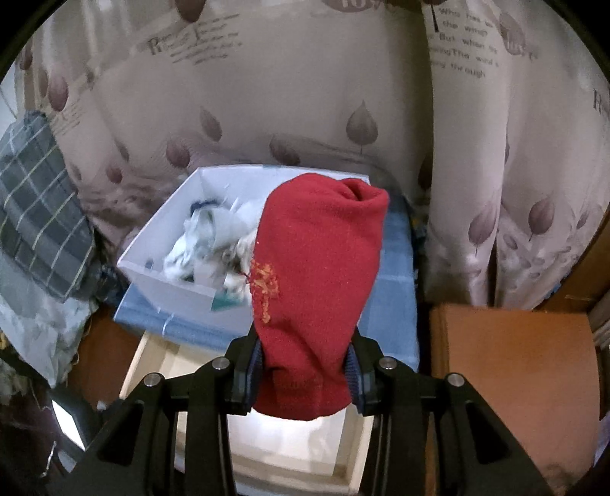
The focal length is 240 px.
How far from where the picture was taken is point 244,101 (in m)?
0.337

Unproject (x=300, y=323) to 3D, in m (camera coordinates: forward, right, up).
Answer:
(0.087, -0.001, -0.025)

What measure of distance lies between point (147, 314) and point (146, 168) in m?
0.420

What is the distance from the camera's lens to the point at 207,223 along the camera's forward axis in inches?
10.88

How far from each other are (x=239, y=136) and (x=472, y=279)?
549mm

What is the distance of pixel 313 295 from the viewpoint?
3.36 inches

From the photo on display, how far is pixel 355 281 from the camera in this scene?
8.7 centimetres

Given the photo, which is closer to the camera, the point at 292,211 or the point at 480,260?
the point at 292,211

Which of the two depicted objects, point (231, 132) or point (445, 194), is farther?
point (231, 132)

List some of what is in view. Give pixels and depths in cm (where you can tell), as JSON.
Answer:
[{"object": "white box", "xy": [171, 282], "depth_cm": 22.8}, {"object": "leaf-print curtain", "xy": [305, 95], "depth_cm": 30.9}, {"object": "open drawer", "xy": [354, 461]}, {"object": "rolled underwear", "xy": [320, 289], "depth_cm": 8.5}, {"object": "blue-topped cabinet", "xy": [392, 305], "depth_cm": 32.0}]

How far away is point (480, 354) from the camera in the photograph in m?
0.226

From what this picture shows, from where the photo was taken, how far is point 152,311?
12.50 inches

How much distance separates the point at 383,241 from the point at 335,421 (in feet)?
1.095

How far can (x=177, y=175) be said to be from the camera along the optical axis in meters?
0.544

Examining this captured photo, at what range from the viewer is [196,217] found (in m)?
0.281

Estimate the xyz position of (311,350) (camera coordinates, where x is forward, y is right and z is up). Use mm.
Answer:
(90, 4, -37)

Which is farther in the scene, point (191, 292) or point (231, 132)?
point (231, 132)

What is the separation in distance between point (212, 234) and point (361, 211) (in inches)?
9.30
